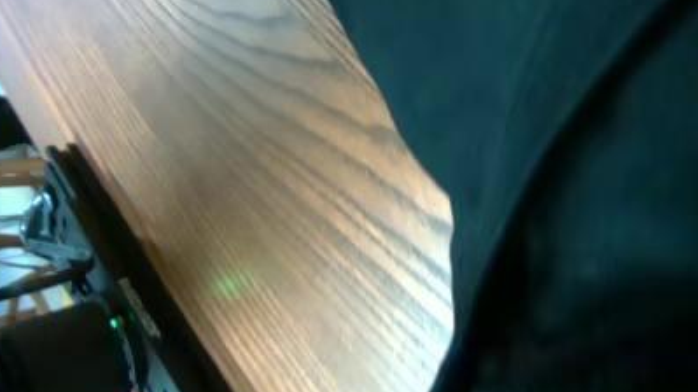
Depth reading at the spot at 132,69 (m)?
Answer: 0.330 m
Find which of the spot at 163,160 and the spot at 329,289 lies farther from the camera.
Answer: the spot at 163,160
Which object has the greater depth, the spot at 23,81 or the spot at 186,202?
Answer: the spot at 23,81
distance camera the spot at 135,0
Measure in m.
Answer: 0.313 m
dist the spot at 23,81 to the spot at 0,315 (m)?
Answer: 0.233 m
